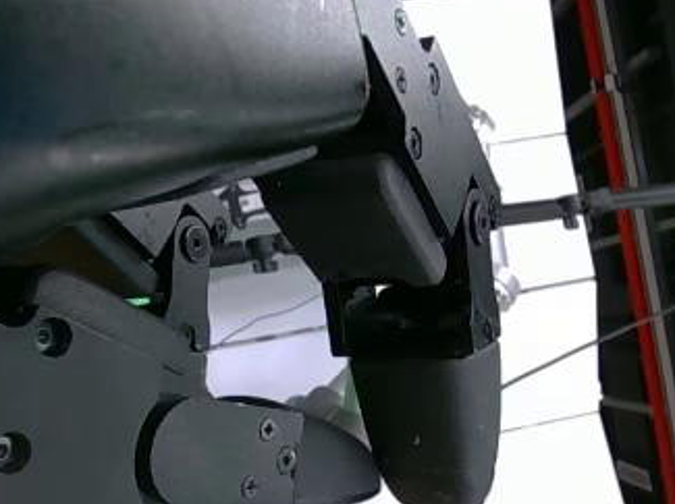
Prompt: From this vantage point, how far off is the point at x=514, y=413 (meters)? Number only.
Response: 2.07

Prompt: Find the distance between the point at x=541, y=216 and the camera. (in meters) Number only.
Response: 0.91

Prompt: Can you tell how far the point at x=557, y=210 is from the camera (meters)? Number only.
Response: 0.91

Prompt: What's the camera depth reading for the point at x=534, y=459 (meters)? Number only.
Response: 2.08

Prompt: I'd like the distance from the camera to the point at x=572, y=407. (in meters) Number only.
Response: 2.07

